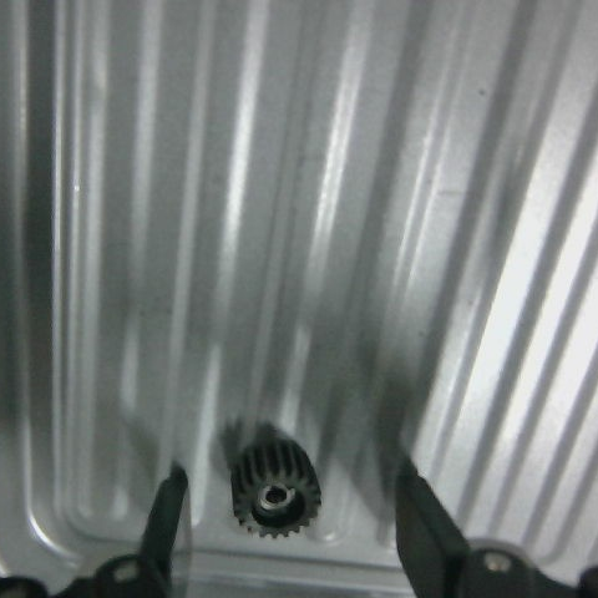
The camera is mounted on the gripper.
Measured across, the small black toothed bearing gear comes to two centimetres.
